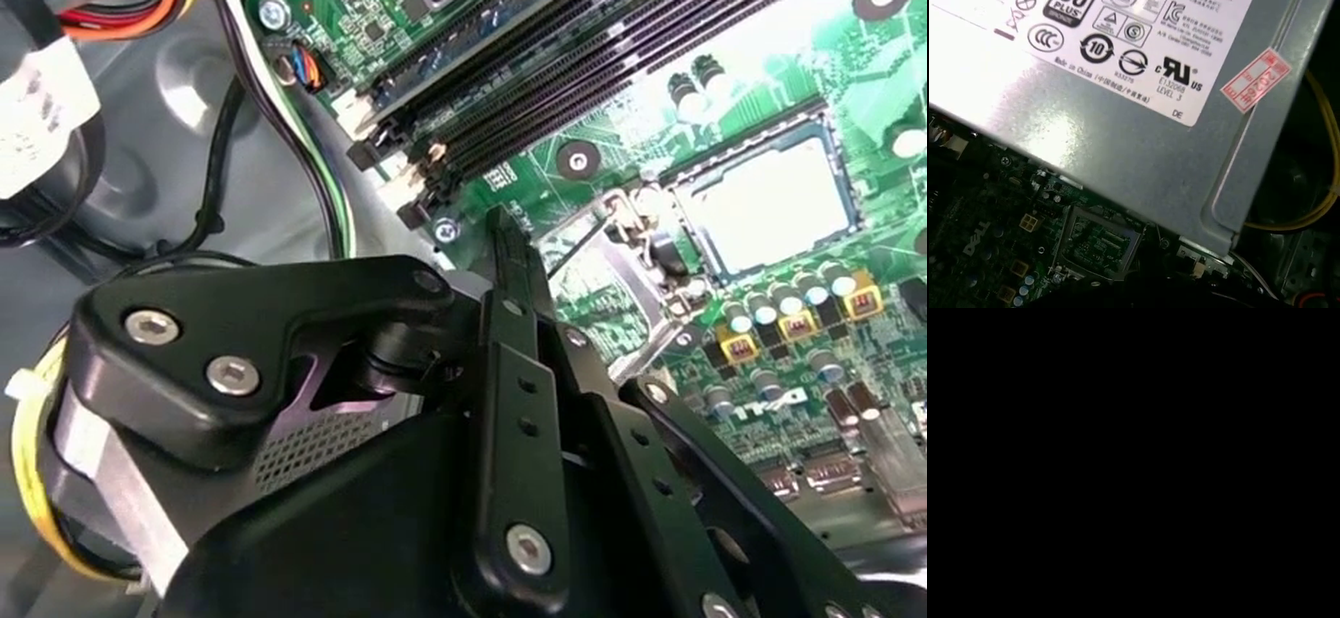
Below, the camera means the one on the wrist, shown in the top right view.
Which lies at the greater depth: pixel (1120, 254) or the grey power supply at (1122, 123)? Pixel (1120, 254) is the more distant one.
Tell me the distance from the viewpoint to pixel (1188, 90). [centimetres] About 5.1 centimetres.
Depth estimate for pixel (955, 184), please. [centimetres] Around 16.3 centimetres.
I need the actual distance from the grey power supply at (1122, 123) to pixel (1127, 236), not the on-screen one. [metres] 0.148 metres
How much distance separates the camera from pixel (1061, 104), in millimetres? Close to 51 millimetres.
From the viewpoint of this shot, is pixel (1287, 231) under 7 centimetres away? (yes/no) No
